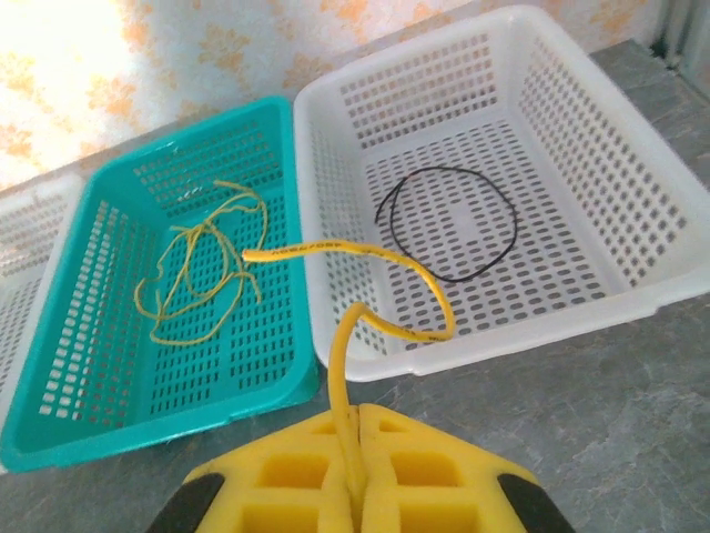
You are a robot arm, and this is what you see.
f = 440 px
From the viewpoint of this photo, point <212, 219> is 0.56 metres away.
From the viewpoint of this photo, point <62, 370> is 0.38 metres away.
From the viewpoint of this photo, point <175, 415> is 0.30 metres away.
